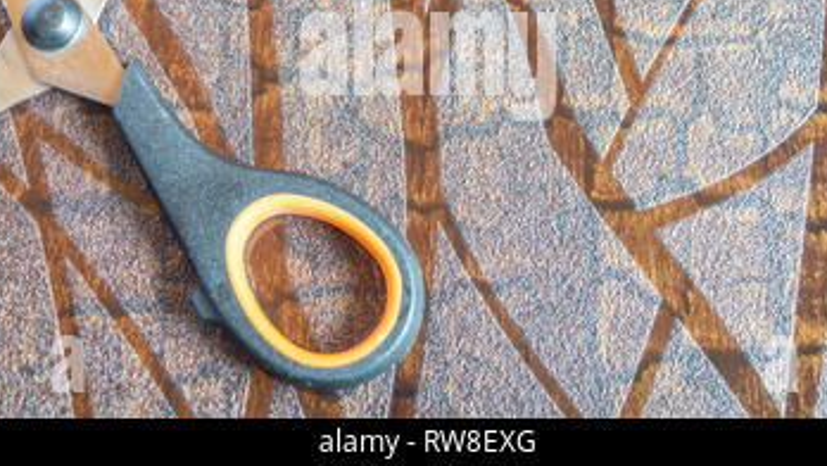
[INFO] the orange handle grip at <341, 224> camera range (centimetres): 32.6
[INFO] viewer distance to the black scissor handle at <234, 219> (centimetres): 32.4
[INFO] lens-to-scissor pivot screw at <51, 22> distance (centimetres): 33.1
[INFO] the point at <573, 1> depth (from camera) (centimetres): 35.3
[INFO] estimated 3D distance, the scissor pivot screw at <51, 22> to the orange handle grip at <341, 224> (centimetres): 7.8
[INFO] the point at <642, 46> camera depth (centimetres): 35.0
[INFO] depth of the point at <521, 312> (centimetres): 33.4
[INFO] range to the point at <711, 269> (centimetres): 33.7
